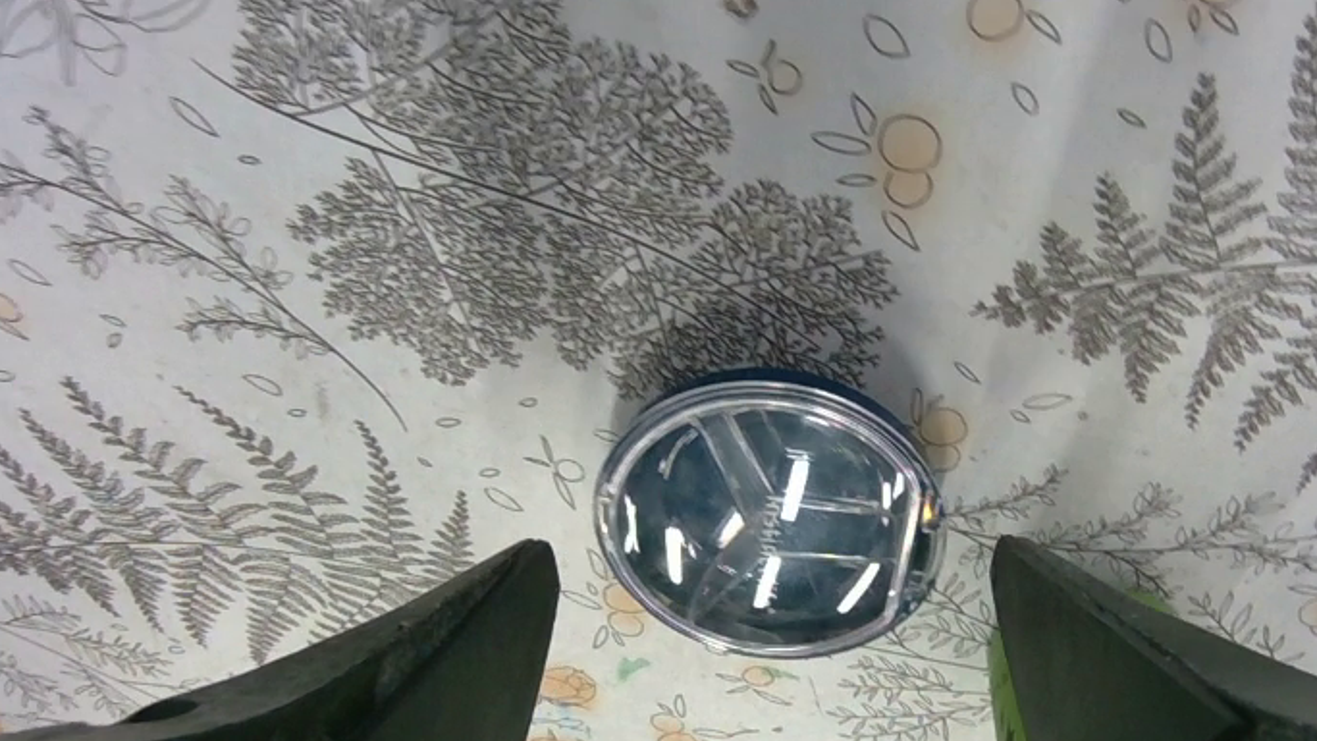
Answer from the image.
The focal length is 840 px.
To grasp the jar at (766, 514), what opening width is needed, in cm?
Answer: 7.4
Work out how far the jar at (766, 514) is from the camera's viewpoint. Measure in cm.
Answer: 17.9
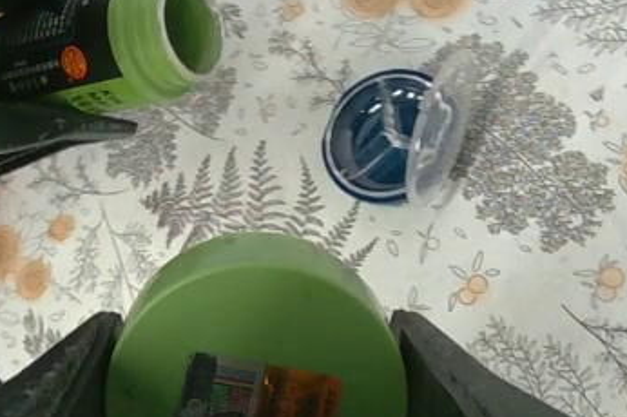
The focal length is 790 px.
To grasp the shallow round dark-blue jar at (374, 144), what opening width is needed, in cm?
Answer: 7.4
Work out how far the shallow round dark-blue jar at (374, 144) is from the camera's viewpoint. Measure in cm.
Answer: 41.4
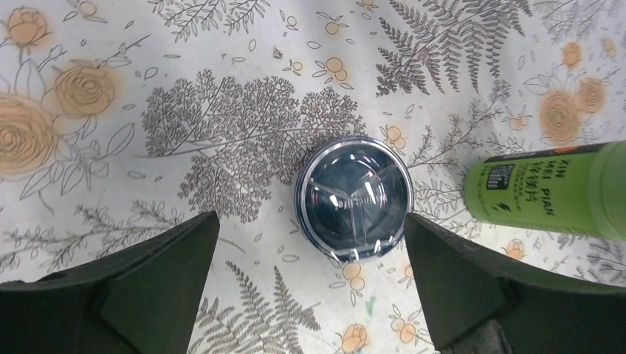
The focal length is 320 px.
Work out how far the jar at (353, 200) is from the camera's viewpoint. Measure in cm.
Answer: 19.3
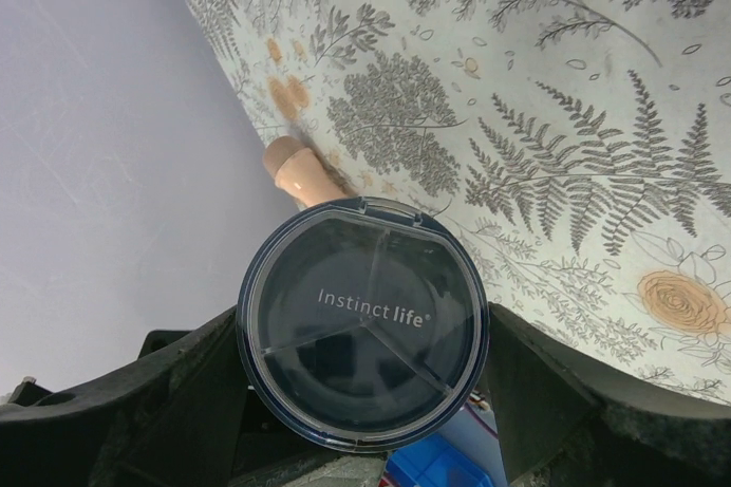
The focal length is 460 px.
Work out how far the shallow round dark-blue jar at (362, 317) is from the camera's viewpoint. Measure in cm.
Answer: 13.5
